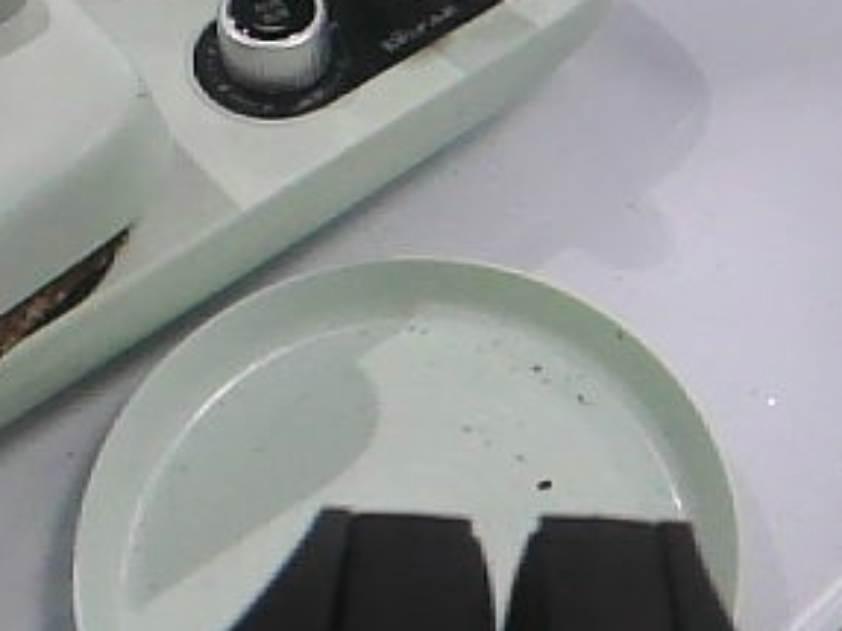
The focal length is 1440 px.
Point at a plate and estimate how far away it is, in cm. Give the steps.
Pixel: (462, 388)
Opposite edges: (81, 523), (692, 404)
Span in pixels = sqrt((692 - 81)**2 + (523 - 404)**2) = 622 px
Physical span ~ 18.0 cm
Depth = focal length * physical span / span in pixels = 1440 * 18.0 / 622 = 41.7 cm
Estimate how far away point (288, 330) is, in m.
0.448
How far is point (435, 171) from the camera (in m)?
0.501
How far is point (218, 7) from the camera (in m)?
0.459
